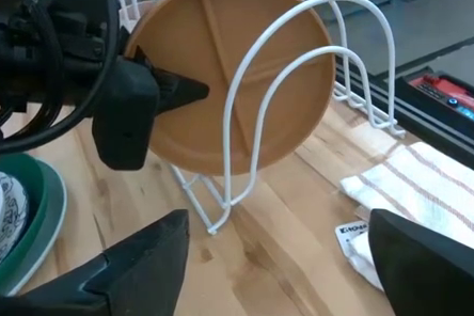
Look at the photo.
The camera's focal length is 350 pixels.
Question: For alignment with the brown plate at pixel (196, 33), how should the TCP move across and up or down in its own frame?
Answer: 6.0 centimetres left and 5.6 centimetres up in the gripper's own frame.

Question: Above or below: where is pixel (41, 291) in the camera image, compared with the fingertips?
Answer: In the camera image, pixel (41, 291) is below the fingertips.

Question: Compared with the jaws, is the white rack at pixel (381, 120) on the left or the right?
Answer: I'm going with right.

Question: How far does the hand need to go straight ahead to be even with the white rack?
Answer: Around 32.5 centimetres to go.

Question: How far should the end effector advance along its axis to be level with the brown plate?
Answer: 20.0 centimetres more.

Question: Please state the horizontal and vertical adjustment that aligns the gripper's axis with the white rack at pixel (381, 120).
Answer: Aligning the claw with the white rack at pixel (381, 120) in the gripper frame takes 14.1 centimetres right and 4.3 centimetres down.

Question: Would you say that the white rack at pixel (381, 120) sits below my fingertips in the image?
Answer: No.

